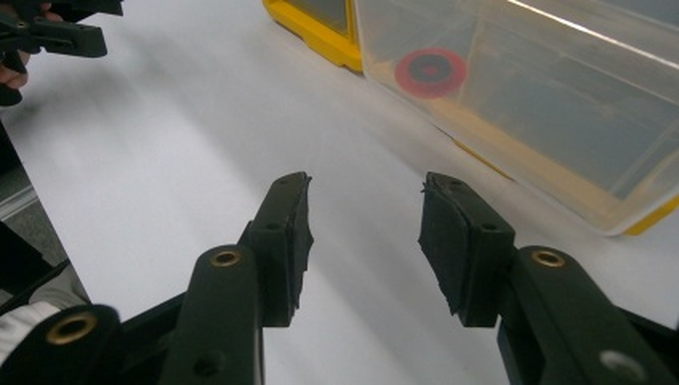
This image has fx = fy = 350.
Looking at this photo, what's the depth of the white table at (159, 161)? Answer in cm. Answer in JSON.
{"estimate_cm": 30.1}
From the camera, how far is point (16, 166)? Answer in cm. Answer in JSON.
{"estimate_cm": 123.9}
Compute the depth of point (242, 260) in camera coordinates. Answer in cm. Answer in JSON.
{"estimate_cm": 7.2}
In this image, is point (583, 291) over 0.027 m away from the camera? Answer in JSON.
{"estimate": true}
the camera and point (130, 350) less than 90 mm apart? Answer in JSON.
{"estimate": true}
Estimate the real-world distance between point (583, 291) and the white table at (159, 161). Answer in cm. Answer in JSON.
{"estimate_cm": 31.5}
